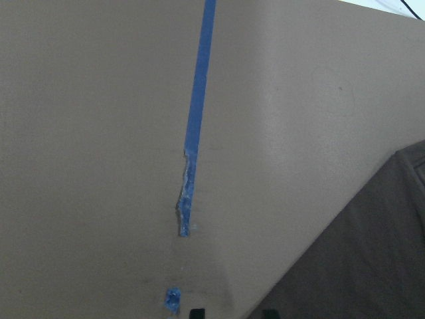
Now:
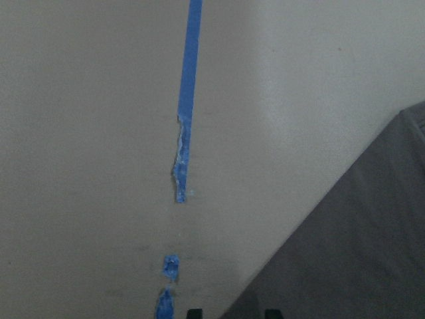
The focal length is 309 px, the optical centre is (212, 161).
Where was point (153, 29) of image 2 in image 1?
[163, 64]
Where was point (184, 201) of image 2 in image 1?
[188, 234]
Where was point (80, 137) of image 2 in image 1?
[91, 168]
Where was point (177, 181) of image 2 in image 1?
[181, 215]
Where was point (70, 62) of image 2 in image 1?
[84, 94]
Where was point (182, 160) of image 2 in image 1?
[187, 194]
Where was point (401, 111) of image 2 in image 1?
[397, 151]
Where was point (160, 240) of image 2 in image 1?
[163, 273]
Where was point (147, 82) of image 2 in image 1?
[156, 116]
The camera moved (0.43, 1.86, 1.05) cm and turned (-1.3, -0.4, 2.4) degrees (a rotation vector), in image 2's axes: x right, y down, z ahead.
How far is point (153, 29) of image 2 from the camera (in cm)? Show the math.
Match in image 1: (163, 64)
Lens distortion: small
Corrected for the turn = (163, 64) rotated by (1.3, 0.4, -2.4) degrees = (161, 58)
Disparity in y = 58 - 29 = 29 px
Pixels from centre = 58 - 161 = -103 px
Depth = (focal length * move down - pixels from centre * move ahead) / disparity = (309 * 1.86 - (-103) * 1.05) / 29 = (574.74 - (-108.15)) / 29 = 682.89 / 29 = 23.5 cm
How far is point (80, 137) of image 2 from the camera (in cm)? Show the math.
Match in image 1: (91, 168)
Lens distortion: small
Corrected for the turn = (91, 168) rotated by (1.3, 0.4, -2.4) degrees = (94, 166)
Disparity in y = 166 - 137 = 29 px
Pixels from centre = 166 - 161 = 5 px
Depth = (focal length * move down - pixels from centre * move ahead) / disparity = (309 * 1.86 - 5 * 1.05) / 29 = (574.74 - 5.25) / 29 = 569.49 / 29 = 19.6 cm
